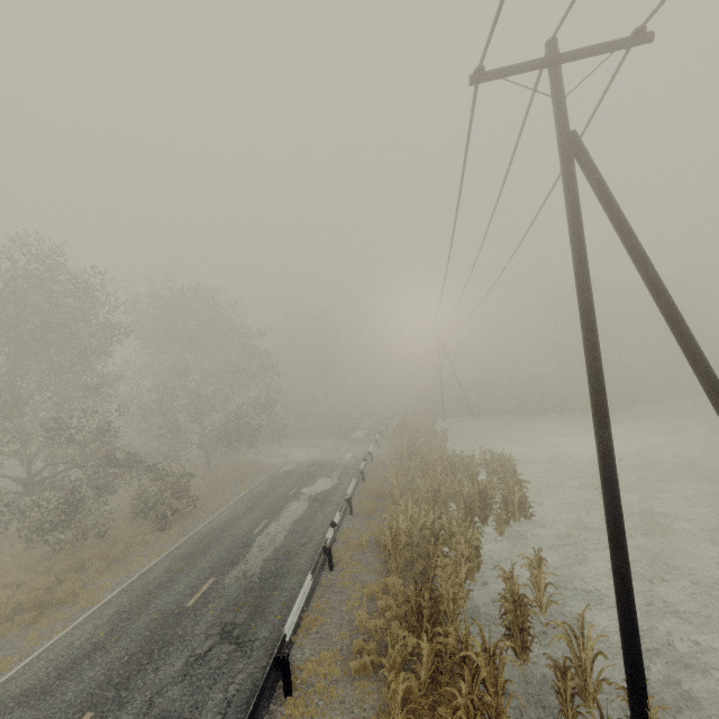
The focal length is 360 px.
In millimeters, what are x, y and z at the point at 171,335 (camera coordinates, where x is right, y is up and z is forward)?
(-15523, 1993, 29656)

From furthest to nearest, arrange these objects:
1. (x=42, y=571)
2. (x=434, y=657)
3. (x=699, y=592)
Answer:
(x=42, y=571) → (x=699, y=592) → (x=434, y=657)

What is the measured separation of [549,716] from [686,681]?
10.3 feet

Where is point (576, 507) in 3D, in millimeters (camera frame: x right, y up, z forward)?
(10091, -6858, 16688)

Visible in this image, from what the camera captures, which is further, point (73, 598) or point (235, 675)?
point (73, 598)

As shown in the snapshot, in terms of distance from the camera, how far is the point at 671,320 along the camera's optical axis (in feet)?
19.6

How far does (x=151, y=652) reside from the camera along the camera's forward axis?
945 cm

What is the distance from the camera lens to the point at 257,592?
38.3ft

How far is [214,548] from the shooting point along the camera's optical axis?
15.3 metres

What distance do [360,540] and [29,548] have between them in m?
17.3

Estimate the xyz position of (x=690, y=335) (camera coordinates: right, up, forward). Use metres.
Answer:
(5.41, 0.39, 5.88)

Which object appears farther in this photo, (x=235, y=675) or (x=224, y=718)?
(x=235, y=675)

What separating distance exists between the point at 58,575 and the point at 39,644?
5331 millimetres

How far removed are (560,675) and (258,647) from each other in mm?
6982

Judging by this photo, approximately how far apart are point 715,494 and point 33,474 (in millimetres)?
32935

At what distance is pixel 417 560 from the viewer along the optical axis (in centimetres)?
1298

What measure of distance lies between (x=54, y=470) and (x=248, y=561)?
1828 cm

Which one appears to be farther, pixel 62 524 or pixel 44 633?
pixel 62 524

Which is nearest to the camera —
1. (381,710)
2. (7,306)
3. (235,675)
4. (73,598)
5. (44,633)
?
(381,710)

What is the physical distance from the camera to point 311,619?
10.3 metres

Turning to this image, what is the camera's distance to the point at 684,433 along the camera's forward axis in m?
26.8
